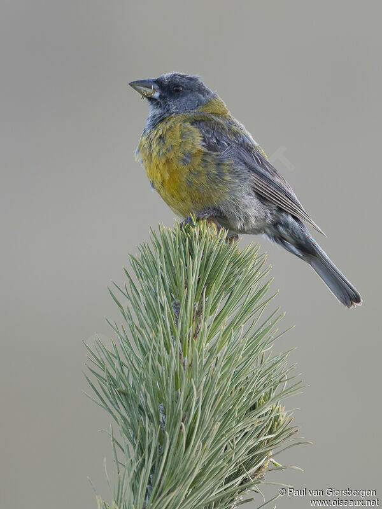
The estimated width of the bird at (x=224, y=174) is 5.1 cm.
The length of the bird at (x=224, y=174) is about 15.3 cm.
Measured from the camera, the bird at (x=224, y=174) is 36.0 cm away.
